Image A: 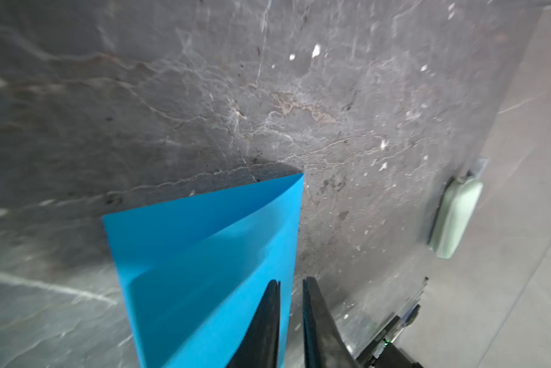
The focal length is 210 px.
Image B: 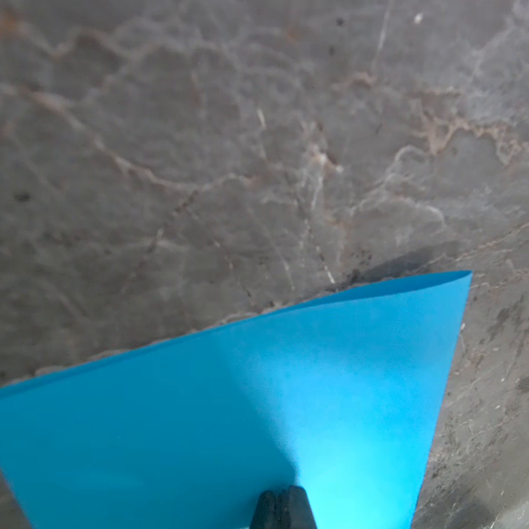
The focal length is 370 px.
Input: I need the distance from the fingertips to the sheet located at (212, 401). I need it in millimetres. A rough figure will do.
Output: 41 mm
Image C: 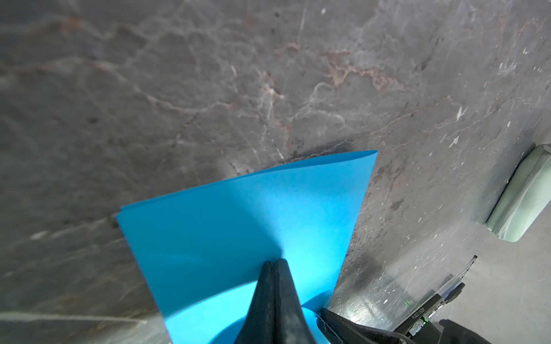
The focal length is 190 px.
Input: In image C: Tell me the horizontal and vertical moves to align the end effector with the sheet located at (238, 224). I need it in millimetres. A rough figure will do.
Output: left: 13 mm / up: 35 mm
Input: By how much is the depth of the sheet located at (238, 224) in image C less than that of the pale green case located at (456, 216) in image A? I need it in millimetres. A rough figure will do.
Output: 325 mm
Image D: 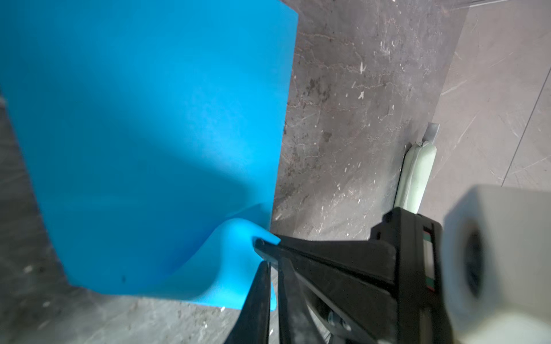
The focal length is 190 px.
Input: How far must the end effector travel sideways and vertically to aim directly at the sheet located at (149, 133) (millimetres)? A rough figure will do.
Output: left: 46 mm / up: 64 mm
